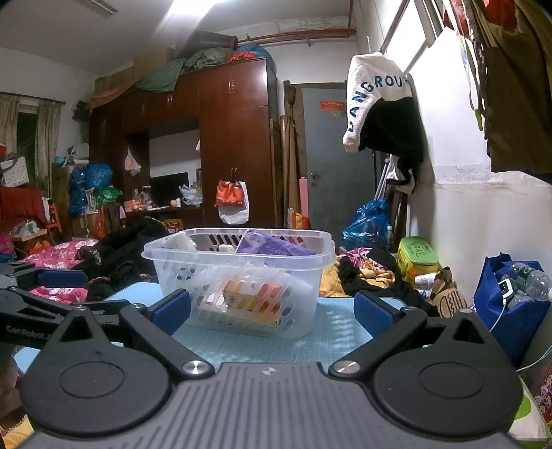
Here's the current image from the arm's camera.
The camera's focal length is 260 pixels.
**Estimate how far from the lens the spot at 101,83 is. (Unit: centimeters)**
271.1 centimetres.

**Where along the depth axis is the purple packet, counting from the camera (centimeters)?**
It's about 39.5 centimetres away.

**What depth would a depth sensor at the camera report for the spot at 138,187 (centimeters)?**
Roughly 308.3 centimetres.

